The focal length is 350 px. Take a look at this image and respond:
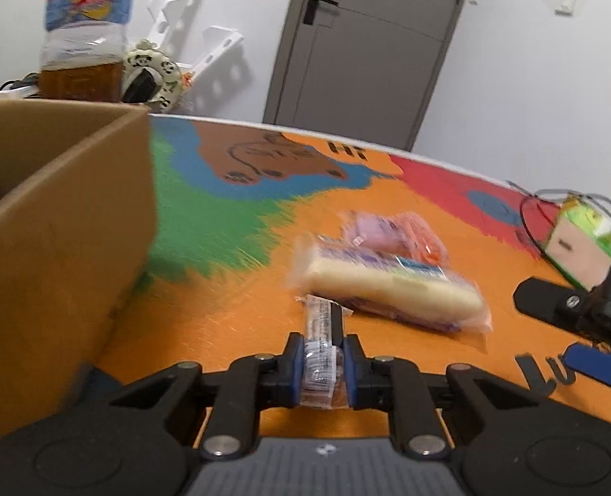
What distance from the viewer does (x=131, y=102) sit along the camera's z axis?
4.535 feet

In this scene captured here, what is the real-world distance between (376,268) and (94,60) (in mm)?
359

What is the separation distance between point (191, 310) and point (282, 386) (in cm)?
10.8

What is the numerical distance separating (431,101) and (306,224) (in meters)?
1.806

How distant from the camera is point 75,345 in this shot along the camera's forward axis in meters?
0.109

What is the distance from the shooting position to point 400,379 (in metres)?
0.090

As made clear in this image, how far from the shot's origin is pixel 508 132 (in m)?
1.135

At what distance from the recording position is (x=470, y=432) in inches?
2.69

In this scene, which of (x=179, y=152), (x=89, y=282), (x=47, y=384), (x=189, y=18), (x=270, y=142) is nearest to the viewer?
(x=47, y=384)

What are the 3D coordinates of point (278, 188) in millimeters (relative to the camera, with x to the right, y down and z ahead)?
(-25, -56, 326)

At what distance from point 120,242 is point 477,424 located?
0.500 ft

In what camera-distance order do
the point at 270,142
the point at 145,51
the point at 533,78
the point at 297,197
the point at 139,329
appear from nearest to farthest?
1. the point at 139,329
2. the point at 297,197
3. the point at 270,142
4. the point at 533,78
5. the point at 145,51

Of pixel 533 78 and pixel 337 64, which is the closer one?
pixel 533 78

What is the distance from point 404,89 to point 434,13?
48.4cm

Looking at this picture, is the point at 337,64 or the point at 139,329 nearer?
the point at 139,329

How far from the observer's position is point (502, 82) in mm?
1161

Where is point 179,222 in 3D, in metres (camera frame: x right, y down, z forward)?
(-0.095, -0.020, 0.251)

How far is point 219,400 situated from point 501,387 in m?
0.074

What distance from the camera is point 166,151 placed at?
0.348 meters

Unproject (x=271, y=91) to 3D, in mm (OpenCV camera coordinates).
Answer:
(-184, -825, 1712)

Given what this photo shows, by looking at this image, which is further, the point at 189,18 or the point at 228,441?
the point at 189,18

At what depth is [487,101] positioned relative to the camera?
126.5 cm

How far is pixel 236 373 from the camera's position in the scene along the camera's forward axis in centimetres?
9.2
